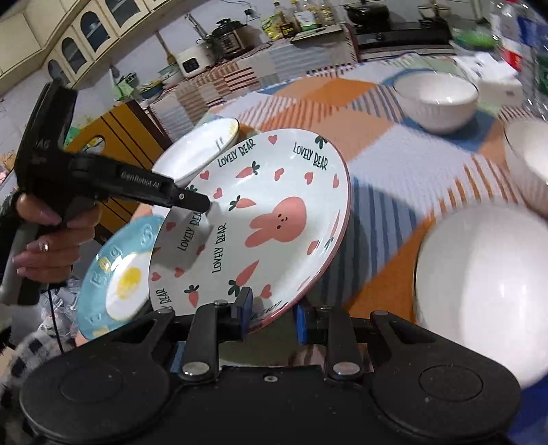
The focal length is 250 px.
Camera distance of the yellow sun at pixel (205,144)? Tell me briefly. Maybe 49.4 cm.
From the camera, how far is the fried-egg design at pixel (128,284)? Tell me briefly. About 31.1 cm.
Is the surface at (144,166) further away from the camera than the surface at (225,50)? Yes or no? no
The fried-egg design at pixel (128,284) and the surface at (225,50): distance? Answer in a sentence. I'd say 157.7 cm.
